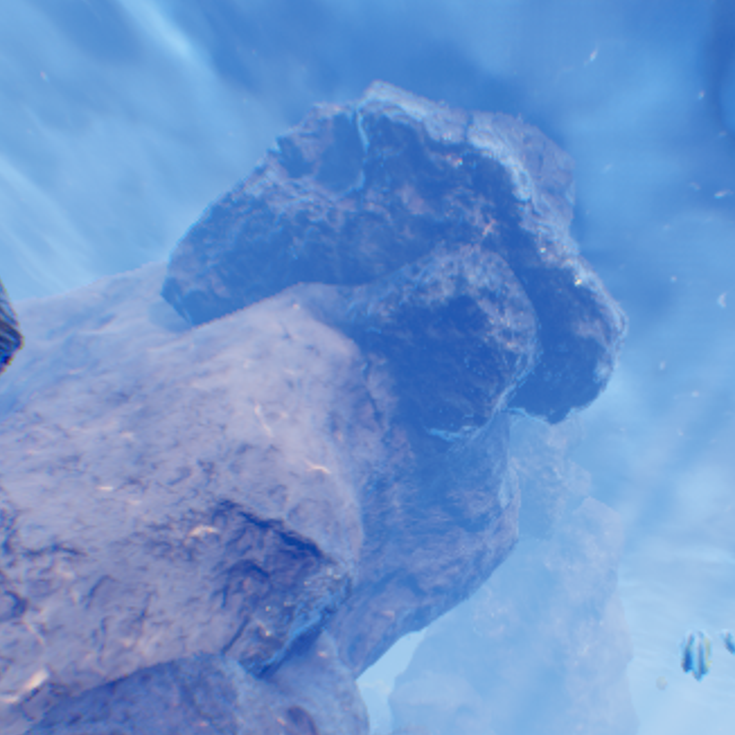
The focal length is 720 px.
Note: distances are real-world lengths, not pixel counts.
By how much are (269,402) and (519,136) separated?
608 centimetres

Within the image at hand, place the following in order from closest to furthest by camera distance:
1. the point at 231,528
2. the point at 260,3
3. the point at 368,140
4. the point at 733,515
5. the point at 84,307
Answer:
1. the point at 231,528
2. the point at 368,140
3. the point at 260,3
4. the point at 84,307
5. the point at 733,515

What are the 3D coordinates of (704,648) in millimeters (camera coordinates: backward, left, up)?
(-7288, -3814, -3167)

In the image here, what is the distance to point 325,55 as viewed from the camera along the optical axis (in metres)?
13.2

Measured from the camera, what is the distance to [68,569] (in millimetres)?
6926

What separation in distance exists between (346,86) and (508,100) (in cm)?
297

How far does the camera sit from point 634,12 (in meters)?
9.84

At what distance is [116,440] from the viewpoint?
8.18 metres

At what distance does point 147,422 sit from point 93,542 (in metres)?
1.66

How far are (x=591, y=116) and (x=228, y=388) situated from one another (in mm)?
6988

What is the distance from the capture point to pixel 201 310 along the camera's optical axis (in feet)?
41.0

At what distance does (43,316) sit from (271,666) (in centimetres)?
902

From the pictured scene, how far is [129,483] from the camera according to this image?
25.3 feet

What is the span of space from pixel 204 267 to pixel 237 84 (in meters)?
4.07

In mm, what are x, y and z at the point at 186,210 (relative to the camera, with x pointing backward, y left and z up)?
(-19596, 4148, 3573)

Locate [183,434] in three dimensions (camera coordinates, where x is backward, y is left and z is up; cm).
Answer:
(-832, 192, -79)

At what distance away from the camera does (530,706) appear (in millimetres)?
23073

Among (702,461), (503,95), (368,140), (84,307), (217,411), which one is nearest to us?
(217,411)

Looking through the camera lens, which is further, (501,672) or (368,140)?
(501,672)

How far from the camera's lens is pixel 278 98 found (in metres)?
14.6

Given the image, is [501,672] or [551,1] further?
[501,672]

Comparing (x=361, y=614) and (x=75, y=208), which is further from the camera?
(x=75, y=208)

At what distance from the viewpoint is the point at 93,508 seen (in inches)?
291
